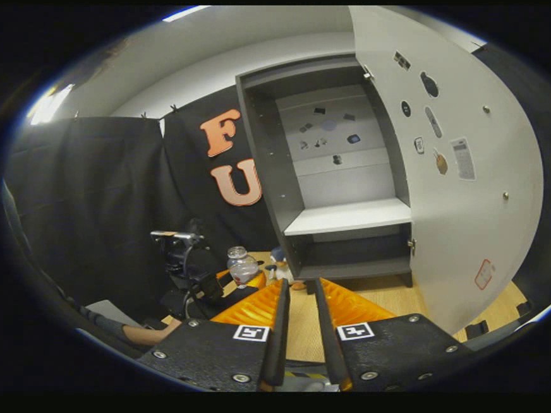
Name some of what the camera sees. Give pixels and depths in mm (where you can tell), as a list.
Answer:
- cabinet [334,174]: 868 mm
- shelf [350,216]: 644 mm
- bottle [241,266]
- table [391,300]
- door [460,192]

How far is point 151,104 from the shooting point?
54.51 inches

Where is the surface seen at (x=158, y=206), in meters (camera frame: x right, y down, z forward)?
(-0.780, 0.005, 1.184)

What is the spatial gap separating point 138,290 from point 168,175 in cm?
85.8

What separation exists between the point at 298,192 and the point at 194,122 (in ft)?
3.027

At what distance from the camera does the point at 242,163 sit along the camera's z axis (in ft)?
3.833

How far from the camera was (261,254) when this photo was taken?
1239 millimetres

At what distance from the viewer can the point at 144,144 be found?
1130mm

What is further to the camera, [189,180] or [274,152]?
[189,180]

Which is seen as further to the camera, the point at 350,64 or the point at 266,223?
the point at 266,223

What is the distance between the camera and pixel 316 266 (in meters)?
0.746

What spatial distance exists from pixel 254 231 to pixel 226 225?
0.202m

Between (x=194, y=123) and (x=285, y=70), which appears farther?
(x=194, y=123)

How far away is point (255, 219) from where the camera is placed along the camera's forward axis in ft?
4.135

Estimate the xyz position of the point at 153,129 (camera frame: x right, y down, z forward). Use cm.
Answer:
(-91.7, -62.4, 118.3)

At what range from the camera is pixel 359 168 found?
83.1 centimetres

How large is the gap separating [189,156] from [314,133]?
834mm

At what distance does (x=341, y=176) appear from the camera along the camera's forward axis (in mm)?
861
